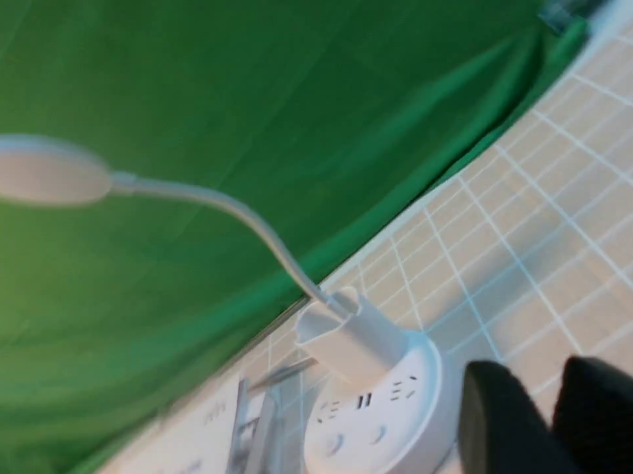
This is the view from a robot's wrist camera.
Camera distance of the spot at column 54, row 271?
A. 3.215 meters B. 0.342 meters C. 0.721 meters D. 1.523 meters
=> C
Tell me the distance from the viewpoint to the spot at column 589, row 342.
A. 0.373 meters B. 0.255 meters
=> A
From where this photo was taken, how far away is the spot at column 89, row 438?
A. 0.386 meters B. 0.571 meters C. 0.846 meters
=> C
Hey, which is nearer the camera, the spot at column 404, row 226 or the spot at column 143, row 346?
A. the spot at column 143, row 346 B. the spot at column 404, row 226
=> B
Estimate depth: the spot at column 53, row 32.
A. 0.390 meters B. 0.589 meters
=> B
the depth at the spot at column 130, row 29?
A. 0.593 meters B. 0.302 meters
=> A
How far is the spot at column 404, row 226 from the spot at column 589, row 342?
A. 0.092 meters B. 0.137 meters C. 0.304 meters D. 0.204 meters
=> C
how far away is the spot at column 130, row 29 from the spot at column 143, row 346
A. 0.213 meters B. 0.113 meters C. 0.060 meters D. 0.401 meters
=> D
